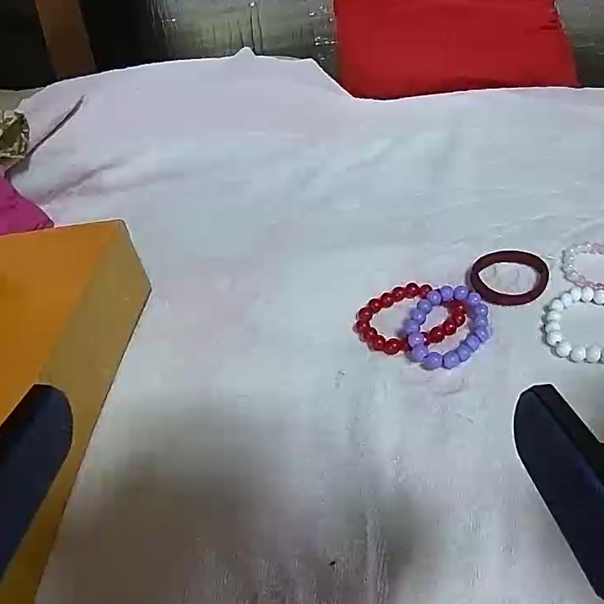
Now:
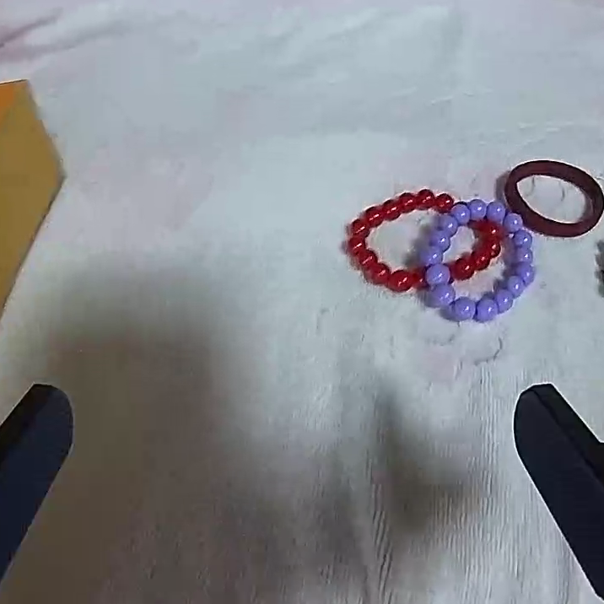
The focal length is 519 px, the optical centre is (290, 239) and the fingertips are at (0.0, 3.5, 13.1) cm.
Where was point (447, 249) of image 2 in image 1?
[424, 322]
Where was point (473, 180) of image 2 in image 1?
[449, 272]
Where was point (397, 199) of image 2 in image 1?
[391, 291]
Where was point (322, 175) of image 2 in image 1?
[339, 278]
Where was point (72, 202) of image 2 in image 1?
[156, 309]
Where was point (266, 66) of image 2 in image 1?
[297, 199]
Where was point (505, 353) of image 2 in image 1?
[466, 388]
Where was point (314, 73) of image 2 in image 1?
[335, 202]
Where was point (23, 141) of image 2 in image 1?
[123, 265]
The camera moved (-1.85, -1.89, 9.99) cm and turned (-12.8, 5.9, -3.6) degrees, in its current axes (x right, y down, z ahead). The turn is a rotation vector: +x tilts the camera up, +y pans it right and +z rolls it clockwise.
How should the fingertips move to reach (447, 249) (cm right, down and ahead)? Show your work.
Same point in image 1: (424, 322)
Lens distortion: small
Corrected for the turn = (424, 322) rotated by (12.8, -5.9, 3.6) degrees = (365, 211)
Parallax in x = 365 - 447 = -82 px
Pixels from centre = 365 - 290 = 75 px
Depth = (focal length * move right - pixels from centre * move ahead) / parallax = (519 * (-1.85) - 75 * 9.99) / (-82) = (-960.15 - 749.25) / (-82) = -1709.4 / (-82) = 20.8 cm
Right of the camera ~ 6.5 cm
Down from the camera ~ 0.4 cm
Offset = (right, down, depth) - fingertips = (6.5, 0.4, 20.8) - (0.0, 3.5, 13.1) = (6.5, -3.1, 7.7) cm
Between the fingers? no
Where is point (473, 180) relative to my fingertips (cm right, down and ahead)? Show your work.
Same point in image 1: (449, 272)
Lens distortion: small
Corrected for the turn = (449, 272) rotated by (12.8, -5.9, 3.6) degrees = (394, 164)
Parallax in x = 394 - 473 = -79 px
Pixels from centre = 394 - 290 = 104 px
Depth = (focal length * move right - pixels from centre * move ahead) / parallax = (519 * (-1.85) - 104 * 9.99) / (-79) = (-960.15 - 1038.96) / (-79) = -1999.11 / (-79) = 25.3 cm
Right of the camera ~ 9.4 cm
Down from the camera ~ -3.1 cm
Offset = (right, down, depth) - fingertips = (9.4, -3.1, 25.3) - (0.0, 3.5, 13.1) = (9.4, -6.6, 12.2) cm
Between the fingers? no
